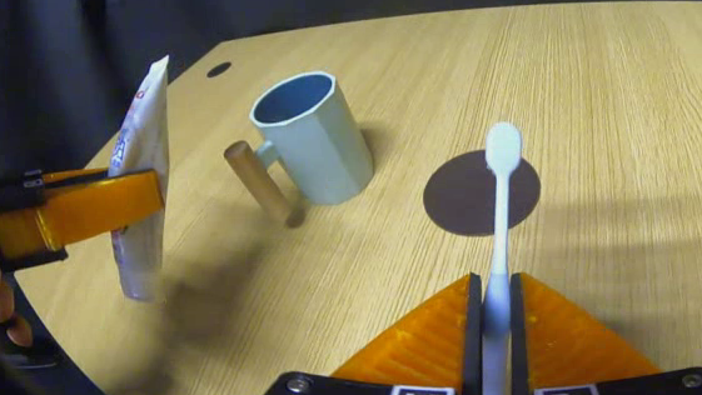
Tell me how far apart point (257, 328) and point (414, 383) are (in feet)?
0.686

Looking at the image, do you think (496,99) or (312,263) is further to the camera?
(496,99)

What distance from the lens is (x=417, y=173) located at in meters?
0.316

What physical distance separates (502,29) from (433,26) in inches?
4.22

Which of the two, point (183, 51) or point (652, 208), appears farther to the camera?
point (183, 51)

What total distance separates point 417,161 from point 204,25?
27.42 inches

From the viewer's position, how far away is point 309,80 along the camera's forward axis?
1.023 feet

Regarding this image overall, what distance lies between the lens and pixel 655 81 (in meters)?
0.275

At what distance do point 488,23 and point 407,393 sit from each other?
525 mm

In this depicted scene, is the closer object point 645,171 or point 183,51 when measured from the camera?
point 645,171

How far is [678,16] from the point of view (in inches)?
12.70

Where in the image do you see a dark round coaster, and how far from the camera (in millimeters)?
[473, 199], 273 millimeters

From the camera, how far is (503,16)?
463 mm

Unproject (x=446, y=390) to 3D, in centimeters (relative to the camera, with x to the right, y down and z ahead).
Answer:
(1.5, 4.8, 7.6)

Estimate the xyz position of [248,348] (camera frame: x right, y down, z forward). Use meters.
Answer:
(-0.081, 0.122, 0.261)

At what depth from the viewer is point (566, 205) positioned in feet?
0.788

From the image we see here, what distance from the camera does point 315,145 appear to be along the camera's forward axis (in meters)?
0.284

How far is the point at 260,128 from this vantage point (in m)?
0.278

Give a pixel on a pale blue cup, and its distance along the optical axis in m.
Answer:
(313,136), 0.279 m
